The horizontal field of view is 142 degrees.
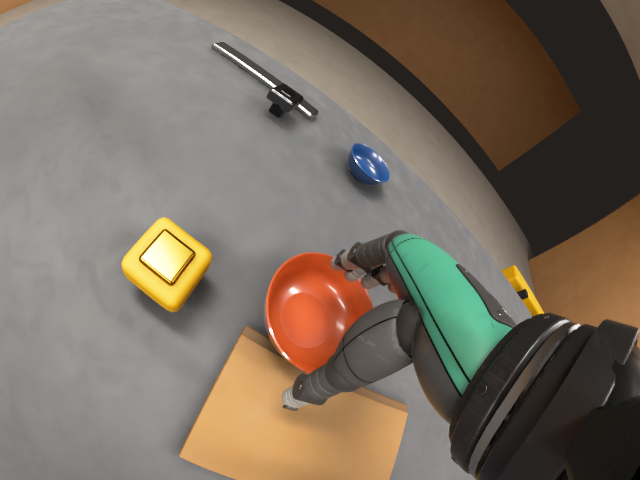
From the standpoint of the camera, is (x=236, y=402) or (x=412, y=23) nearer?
(x=236, y=402)

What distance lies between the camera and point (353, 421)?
0.21 meters

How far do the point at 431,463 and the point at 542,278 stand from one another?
6.22 meters

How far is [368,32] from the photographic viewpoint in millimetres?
6477

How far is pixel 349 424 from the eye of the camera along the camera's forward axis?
0.21 meters

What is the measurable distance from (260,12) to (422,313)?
15.469 feet

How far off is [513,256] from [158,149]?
5387 millimetres

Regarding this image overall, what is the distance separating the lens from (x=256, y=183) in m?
0.29

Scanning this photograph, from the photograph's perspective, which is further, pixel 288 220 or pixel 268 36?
pixel 268 36

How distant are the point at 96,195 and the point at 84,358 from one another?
147 millimetres

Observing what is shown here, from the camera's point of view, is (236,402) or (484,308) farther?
(236,402)

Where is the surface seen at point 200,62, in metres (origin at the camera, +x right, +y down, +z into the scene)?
(-0.206, -0.306, 0.337)

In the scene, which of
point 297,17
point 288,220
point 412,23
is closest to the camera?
point 288,220

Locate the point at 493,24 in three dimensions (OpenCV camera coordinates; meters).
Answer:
(5.407, -6.716, 4.679)

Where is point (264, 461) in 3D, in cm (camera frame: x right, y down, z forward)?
(-4.5, 18.0, 15.2)

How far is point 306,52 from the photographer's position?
278.2 cm

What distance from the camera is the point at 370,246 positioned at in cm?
15.8

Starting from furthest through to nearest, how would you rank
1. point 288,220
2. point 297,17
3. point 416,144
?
1. point 297,17
2. point 416,144
3. point 288,220

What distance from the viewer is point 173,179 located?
23.3cm

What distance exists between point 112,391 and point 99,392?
12 millimetres

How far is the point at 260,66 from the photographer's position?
0.42 m

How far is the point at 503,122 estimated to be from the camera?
22.425ft

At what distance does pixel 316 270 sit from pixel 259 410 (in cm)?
14.3
